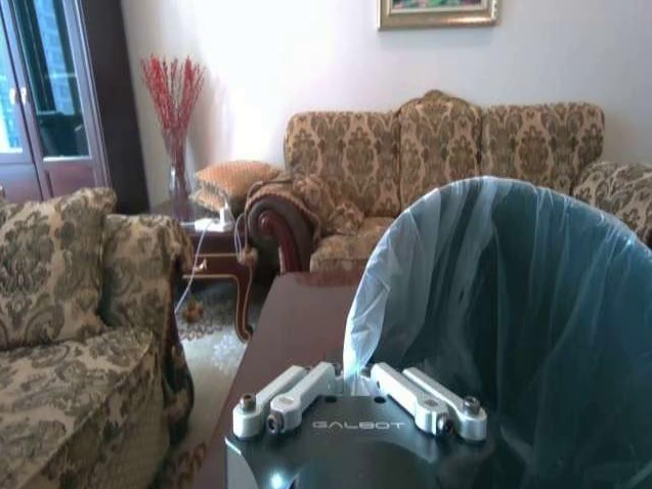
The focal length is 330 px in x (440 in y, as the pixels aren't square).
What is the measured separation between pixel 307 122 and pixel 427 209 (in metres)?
2.01

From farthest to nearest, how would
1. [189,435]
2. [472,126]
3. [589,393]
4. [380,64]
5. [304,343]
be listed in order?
1. [380,64]
2. [472,126]
3. [189,435]
4. [304,343]
5. [589,393]

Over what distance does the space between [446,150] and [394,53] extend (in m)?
0.66

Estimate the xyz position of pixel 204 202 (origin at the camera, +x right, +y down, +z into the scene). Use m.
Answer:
(-0.792, -0.208, 2.162)

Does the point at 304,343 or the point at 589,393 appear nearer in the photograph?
the point at 589,393

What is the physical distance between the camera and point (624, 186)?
1.75m

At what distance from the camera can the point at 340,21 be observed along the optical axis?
2.30 meters

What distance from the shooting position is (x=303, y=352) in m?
0.83

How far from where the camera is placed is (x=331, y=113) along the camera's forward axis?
2.18 meters

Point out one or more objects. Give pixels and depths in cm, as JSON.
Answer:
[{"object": "liner", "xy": [490, 307], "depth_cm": 24.7}]

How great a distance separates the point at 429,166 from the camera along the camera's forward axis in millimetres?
2139

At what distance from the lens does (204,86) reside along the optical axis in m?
2.43

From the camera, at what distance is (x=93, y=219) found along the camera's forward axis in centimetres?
112.7

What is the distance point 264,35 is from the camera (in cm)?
234.1

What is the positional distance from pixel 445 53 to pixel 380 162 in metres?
0.79

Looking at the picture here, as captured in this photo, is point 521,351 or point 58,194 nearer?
point 521,351

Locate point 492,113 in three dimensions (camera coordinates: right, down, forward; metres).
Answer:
(1.074, -0.636, 2.120)

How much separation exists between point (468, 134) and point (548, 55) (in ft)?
2.56
